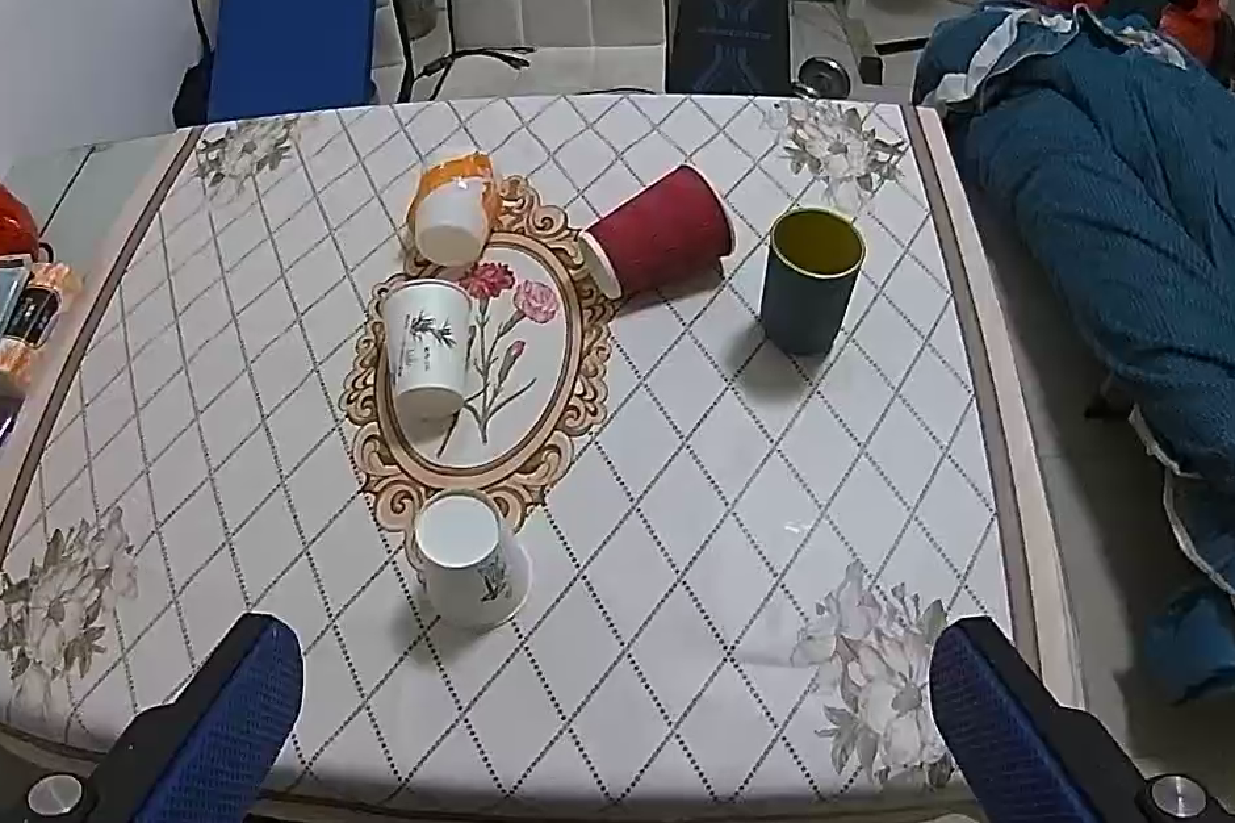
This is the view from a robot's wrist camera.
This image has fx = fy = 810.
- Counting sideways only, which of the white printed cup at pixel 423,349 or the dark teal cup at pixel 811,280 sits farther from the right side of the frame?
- the white printed cup
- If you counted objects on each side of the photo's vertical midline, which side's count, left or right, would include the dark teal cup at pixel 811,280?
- right
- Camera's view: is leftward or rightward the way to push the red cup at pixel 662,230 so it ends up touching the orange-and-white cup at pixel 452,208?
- leftward
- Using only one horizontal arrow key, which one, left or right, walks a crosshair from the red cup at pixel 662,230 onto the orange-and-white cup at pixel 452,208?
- left
